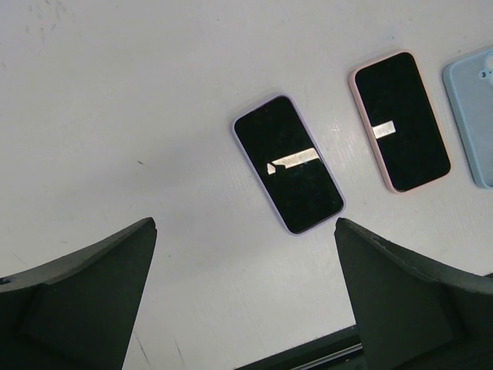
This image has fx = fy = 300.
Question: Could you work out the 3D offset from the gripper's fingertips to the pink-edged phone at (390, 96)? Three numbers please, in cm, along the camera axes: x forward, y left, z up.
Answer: (18.0, -15.8, 11.9)

